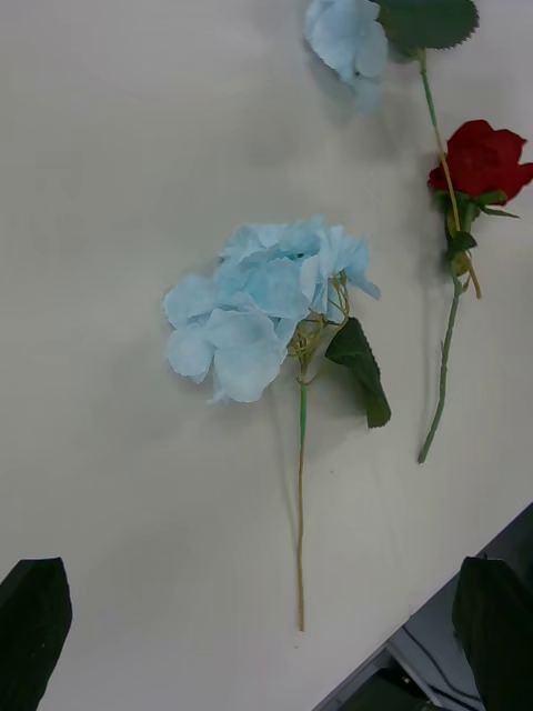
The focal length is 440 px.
* **lens-to-spot at 290,166 distance (centimeters):** 33.2
* **farther from camera (the spot at 104,357 vs the spot at 322,171):** spot at 322,171
* **real distance the spot at 290,166 to the spot at 249,427 (centimeters):** 20.0
* **the spot at 249,427 or the spot at 128,328 in front:** spot at 128,328
* **depth of the spot at 243,42 (centimeters):** 31.1
* **the spot at 134,174 camera range (centimeters):** 27.2
* **line length the spot at 134,174 to the spot at 128,328 (centimeters):** 9.7
